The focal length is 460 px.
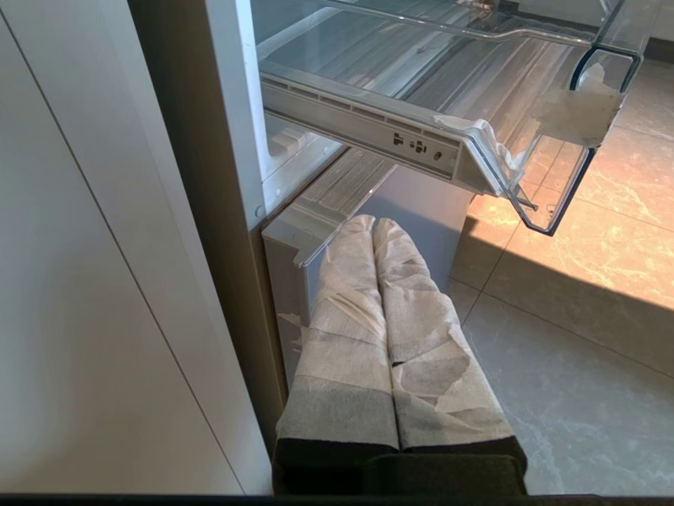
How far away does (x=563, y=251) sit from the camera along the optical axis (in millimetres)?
1516

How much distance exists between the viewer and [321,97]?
1.291ft

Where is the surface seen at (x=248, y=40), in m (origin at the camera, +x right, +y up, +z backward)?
(-0.064, 0.153, -0.331)

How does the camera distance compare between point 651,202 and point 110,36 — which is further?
point 651,202

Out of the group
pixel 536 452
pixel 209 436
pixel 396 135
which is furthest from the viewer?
pixel 536 452

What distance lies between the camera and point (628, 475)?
1054mm

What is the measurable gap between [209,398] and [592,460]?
0.97m

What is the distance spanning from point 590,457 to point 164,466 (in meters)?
1.01

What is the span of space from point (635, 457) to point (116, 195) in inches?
49.79

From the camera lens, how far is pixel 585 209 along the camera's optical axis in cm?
165.2

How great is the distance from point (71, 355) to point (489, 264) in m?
1.33

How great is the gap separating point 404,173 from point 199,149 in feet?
0.85

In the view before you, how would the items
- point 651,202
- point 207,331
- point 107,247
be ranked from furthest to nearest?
point 651,202
point 207,331
point 107,247

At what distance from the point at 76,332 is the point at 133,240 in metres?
0.08

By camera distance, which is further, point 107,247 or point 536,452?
point 536,452

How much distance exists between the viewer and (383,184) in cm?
49.9

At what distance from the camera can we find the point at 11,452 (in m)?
0.31

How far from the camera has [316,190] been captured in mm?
474

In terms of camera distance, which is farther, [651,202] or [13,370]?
[651,202]

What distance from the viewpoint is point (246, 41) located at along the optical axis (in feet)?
1.08

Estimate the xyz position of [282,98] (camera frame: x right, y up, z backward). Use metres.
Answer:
(-0.050, 0.140, -0.416)

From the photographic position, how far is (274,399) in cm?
69.1

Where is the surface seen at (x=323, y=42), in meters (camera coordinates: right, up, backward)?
(-0.017, 0.246, -0.537)
